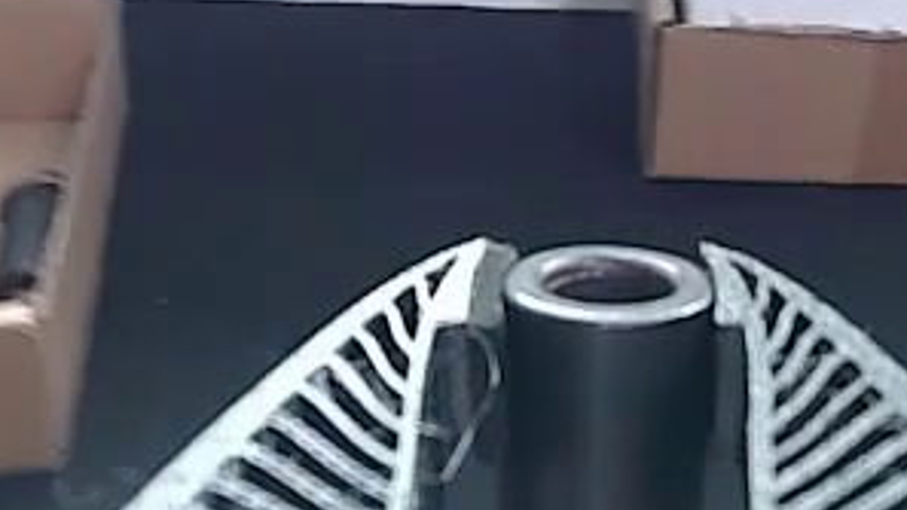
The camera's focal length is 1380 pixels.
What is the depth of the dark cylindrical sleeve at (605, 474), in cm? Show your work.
True size ≈ 1.9 cm
Edges: (500, 471), (704, 478)
Apparent size = sqrt((704 - 500)^2 + (478 - 471)^2) = 204 px
Distance from the camera = focal length * true size / apparent size = 1380 * 1.9 / 204 = 12.9 cm
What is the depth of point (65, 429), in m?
0.31
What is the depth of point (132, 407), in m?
0.32
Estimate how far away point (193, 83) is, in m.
0.46
